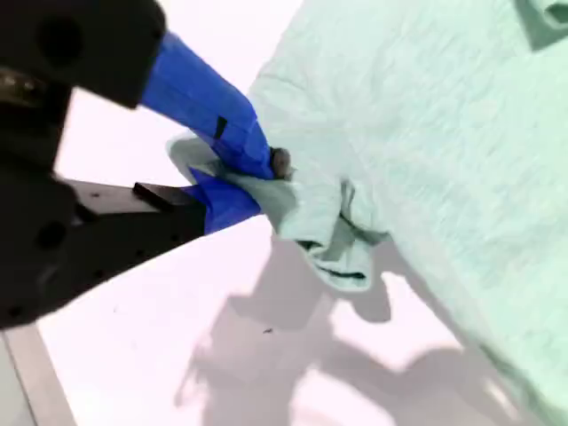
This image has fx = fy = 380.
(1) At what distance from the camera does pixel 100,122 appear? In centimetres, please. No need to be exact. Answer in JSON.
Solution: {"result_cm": 27}
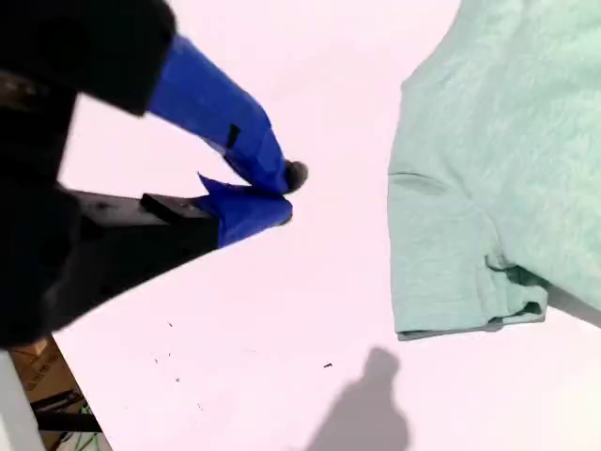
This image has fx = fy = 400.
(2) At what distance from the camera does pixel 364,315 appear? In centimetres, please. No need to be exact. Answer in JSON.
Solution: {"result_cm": 20}
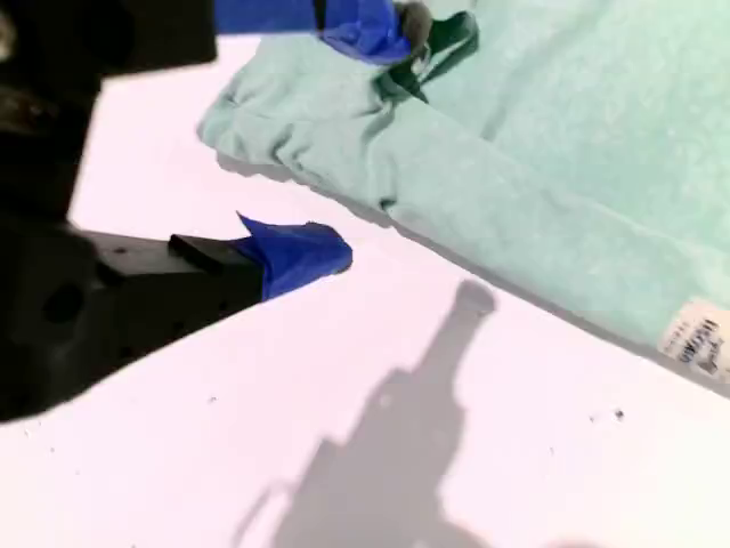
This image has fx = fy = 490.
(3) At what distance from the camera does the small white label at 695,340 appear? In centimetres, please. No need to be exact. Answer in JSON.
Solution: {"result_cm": 13}
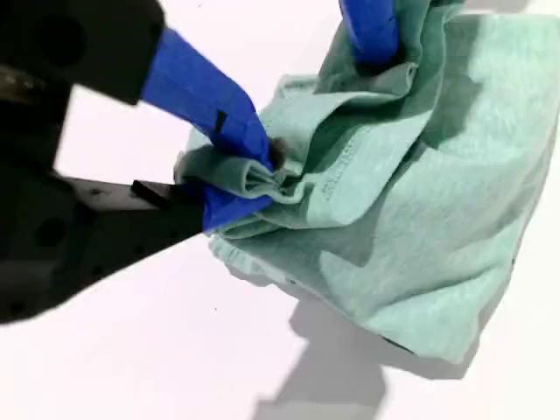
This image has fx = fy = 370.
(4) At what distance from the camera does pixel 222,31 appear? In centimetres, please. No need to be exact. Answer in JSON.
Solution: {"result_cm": 25}
